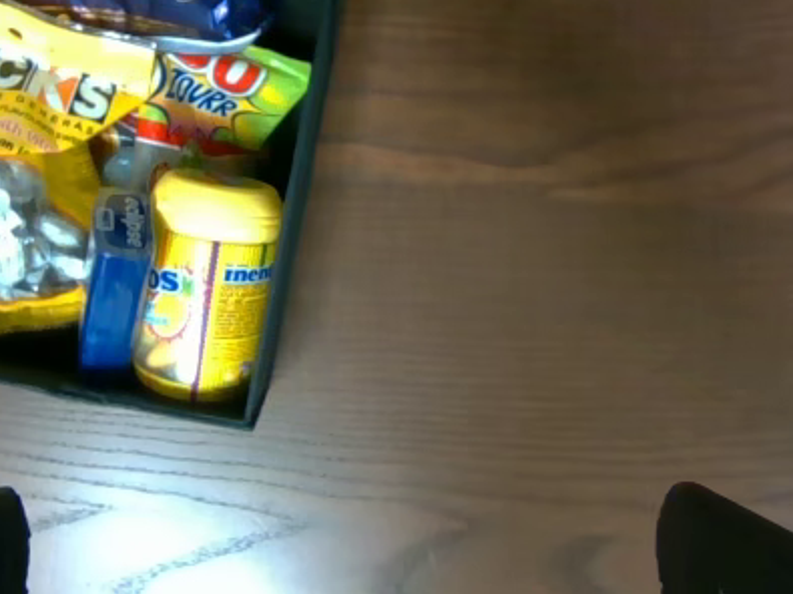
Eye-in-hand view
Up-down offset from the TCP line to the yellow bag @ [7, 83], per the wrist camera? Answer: 41 millimetres up.
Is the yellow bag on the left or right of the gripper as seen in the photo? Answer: Left.
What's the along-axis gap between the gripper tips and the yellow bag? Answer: About 203 millimetres, forward only.
